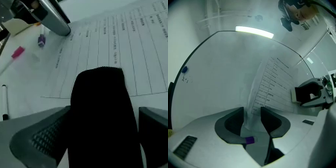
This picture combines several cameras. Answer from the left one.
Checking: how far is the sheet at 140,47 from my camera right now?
I'd say 0.138 m.
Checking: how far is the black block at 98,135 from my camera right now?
I'd say 0.098 m.
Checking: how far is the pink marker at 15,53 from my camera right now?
I'd say 0.270 m.
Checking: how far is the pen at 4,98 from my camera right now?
I'd say 0.207 m.
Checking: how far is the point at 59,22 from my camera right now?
I'd say 0.191 m.
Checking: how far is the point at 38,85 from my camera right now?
I'd say 0.190 m.
